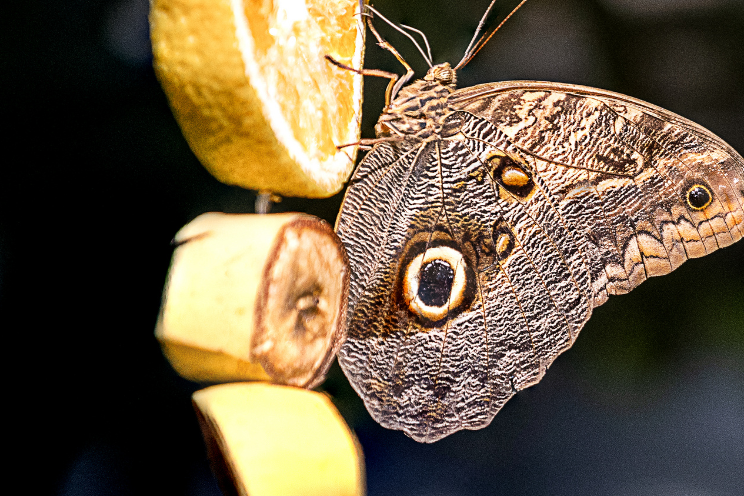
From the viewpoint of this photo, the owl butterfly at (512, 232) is fifteen centimetres away.
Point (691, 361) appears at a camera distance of eighteen centimetres.
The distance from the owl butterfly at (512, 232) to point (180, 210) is seven centimetres.
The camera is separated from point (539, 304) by fifteen centimetres.
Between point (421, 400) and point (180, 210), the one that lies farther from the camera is point (421, 400).
